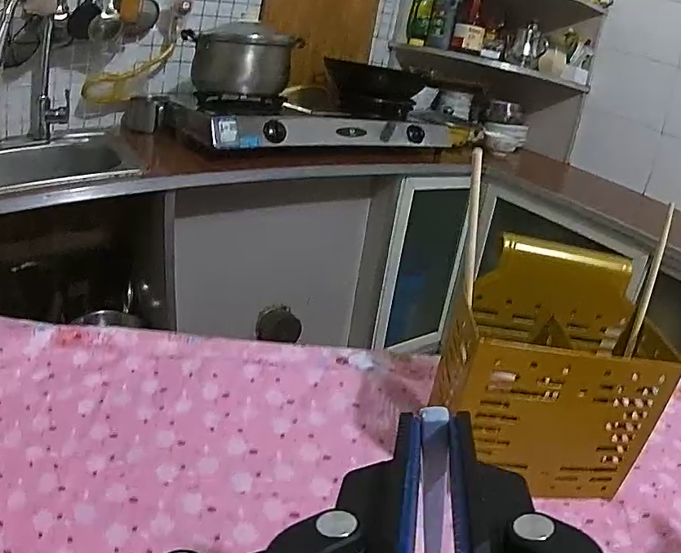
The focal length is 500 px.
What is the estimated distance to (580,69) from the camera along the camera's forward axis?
1592mm

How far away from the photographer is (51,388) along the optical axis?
0.360 m

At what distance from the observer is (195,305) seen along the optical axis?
111.8cm

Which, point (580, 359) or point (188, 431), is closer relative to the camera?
point (580, 359)

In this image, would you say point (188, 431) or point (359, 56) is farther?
point (359, 56)

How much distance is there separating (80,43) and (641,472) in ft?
4.757

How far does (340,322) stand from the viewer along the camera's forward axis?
4.763ft

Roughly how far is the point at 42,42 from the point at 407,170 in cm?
99.7

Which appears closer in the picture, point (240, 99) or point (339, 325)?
point (240, 99)

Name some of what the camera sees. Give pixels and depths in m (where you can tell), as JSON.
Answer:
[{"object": "pale handle", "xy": [436, 520]}, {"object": "yellow basket", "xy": [557, 406], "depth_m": 0.289}]

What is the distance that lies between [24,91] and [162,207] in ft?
2.101

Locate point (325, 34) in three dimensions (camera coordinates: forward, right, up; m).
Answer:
(1.538, -0.076, 0.795)

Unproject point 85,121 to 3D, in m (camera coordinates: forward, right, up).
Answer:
(1.237, -0.727, 0.430)

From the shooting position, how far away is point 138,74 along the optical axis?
49.33 inches

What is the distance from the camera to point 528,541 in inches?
2.70

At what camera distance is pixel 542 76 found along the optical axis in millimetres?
1558

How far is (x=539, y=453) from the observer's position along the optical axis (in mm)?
307

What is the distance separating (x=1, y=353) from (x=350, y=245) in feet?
3.394
